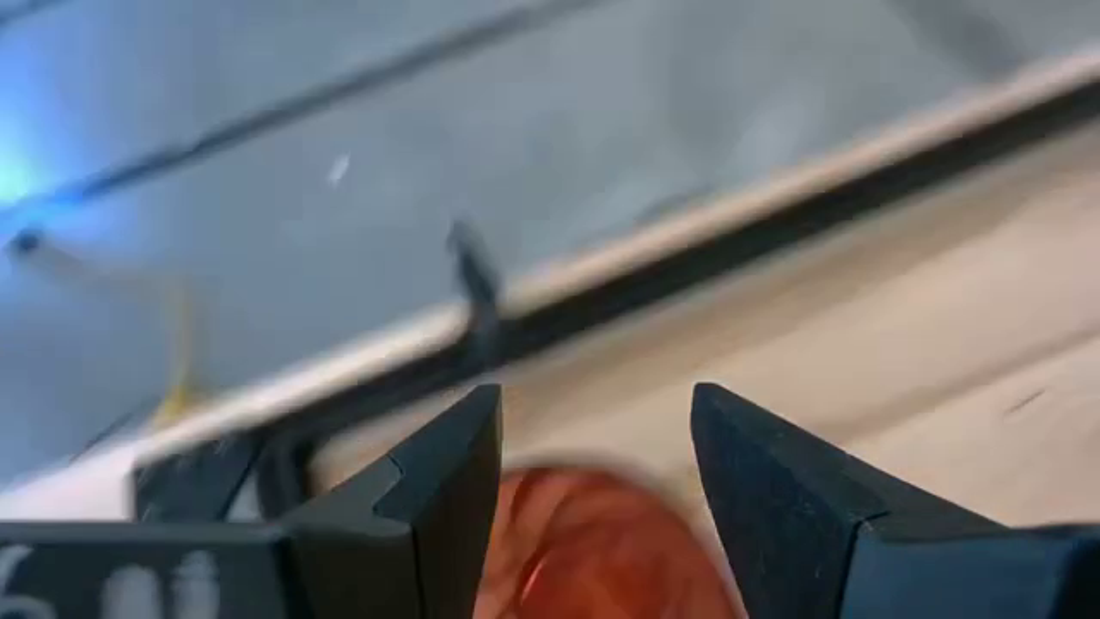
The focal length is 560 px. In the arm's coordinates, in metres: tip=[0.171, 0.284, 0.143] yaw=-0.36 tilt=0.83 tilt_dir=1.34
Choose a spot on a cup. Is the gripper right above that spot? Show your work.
Cup: pixel (581, 554)
Spot straight below the gripper: (627, 512)
Gap right in the image ≈ -0.021 m
Gap up in the image ≈ -0.016 m
Image right, in the arm's axes = (cos(yaw), sin(yaw)) = (cos(-0.36), sin(-0.36)) = (0.936, -0.352)
Image up, in the arm's axes = (-sin(yaw), cos(yaw)) = (0.352, 0.936)
Move = gap right × image right + gap up × image up = -0.021 × (0.936, -0.352) + (-0.016) × (0.352, 0.936) = (-0.025, -0.008) m
New position = tip + move = (0.171, 0.284) + (-0.025, -0.008) = (0.146, 0.276) m
Distance to move = √((-0.025)² + (-0.008)²) = 0.026 m
Lined up (within 0.02 m)? 0.026 ≥ 0.02, so no
